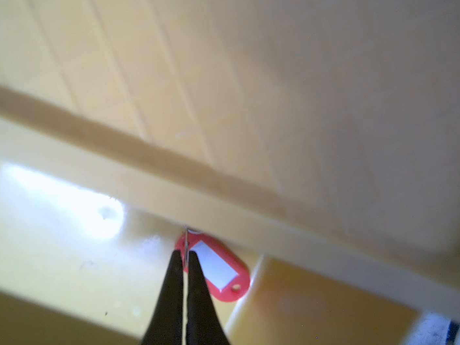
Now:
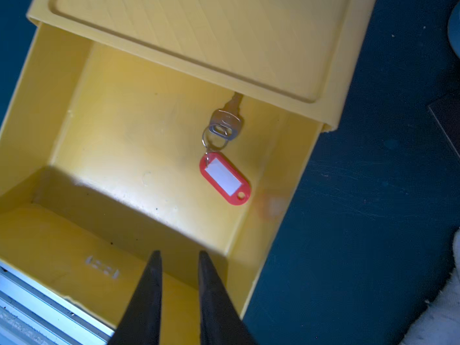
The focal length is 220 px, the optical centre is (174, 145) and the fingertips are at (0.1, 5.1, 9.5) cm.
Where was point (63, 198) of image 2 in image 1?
out of view
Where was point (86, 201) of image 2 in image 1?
out of view
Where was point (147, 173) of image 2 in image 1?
[87, 263]
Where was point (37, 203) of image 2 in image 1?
out of view
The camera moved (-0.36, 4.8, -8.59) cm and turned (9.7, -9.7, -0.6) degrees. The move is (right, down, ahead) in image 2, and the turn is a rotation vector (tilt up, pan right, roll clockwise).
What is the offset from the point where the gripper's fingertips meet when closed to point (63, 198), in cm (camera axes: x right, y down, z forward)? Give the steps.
Match in image 1: out of view, so can't triangulate
Depth by eye ≈ 20.5 cm
Right of the camera ≈ -10.4 cm
Down from the camera ≈ 4.7 cm
Offset = (right, down, depth) - fingertips = (-10.4, 4.7, 20.5) - (0.1, 5.1, 9.5) = (-10.5, -0.4, 11.0) cm
Would the fingertips close on that exact spot? no
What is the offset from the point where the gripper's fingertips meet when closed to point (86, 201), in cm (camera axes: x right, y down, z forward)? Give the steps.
Match in image 1: out of view, so can't triangulate
Depth by eye ≈ 20.3 cm
Right of the camera ≈ -8.2 cm
Down from the camera ≈ 4.9 cm
Offset = (right, down, depth) - fingertips = (-8.2, 4.9, 20.3) - (0.1, 5.1, 9.5) = (-8.3, -0.2, 10.8) cm
Would the fingertips close on that exact spot? no
